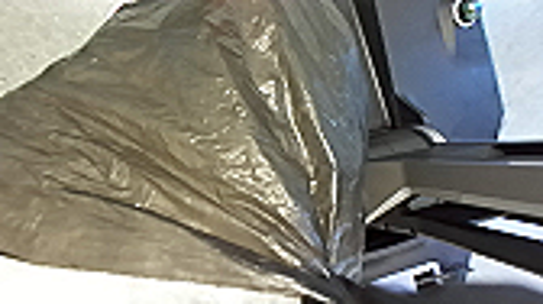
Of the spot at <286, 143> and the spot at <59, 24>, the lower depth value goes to the spot at <286, 143>.
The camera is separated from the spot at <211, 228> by 14 cm.
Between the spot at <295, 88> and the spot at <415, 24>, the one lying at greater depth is the spot at <415, 24>.
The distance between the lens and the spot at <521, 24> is 99 cm.
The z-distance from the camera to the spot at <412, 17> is 46 cm.
